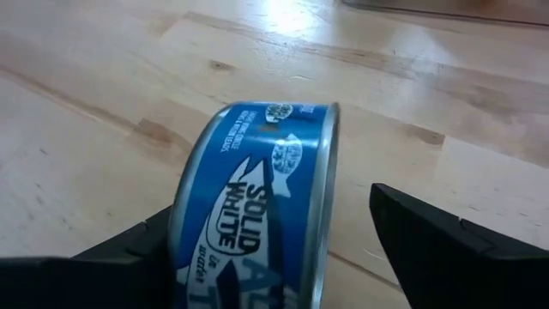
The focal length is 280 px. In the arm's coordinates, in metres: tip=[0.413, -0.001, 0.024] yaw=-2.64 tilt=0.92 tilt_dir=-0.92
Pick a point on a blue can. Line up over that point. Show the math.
Blue can: pixel (256, 206)
Where the gripper would land: (300, 199)
Gap right in the image ≈ -0.005 m
Gap up in the image ≈ -0.021 m
Image right, in the arm's axes = (cos(yaw), sin(yaw)) = (cos(-2.64), sin(-2.64)) = (-0.877, -0.481)
Image up, in the arm's axes = (-sin(yaw), cos(yaw)) = (0.481, -0.877)
Move = gap right × image right + gap up × image up = -0.005 × (-0.877, -0.481) + (-0.021) × (0.481, -0.877) = (-0.006, 0.021) m
Goal = tip + move = (0.413, -0.001) + (-0.006, 0.021) = (0.407, 0.020) m
Length of the move = √((-0.006)² + 0.021²) = 0.022 m
Lined up already (within 0.02 m)? 0.022 ≥ 0.02, so no
